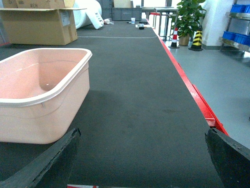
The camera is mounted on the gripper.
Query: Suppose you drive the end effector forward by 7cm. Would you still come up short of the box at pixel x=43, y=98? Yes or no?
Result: Yes
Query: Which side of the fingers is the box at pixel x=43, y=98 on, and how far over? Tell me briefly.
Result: 15.6cm to the left, approximately.
